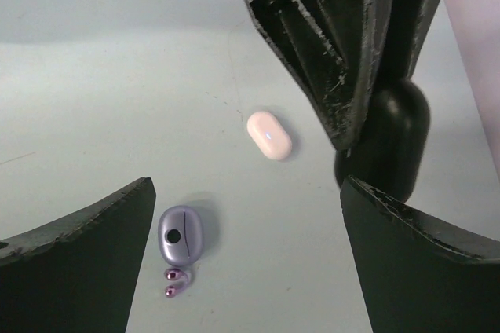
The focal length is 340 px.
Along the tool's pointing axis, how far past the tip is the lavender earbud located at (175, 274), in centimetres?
That'd be 3.9 centimetres.
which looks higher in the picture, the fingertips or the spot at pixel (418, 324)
The fingertips are higher in the picture.
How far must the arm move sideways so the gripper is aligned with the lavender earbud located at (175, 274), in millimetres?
About 77 millimetres to the left.
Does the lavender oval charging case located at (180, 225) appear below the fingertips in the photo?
Yes.
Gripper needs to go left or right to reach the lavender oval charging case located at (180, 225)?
Hmm, left.
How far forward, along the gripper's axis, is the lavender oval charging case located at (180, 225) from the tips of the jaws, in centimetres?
7.9 centimetres.
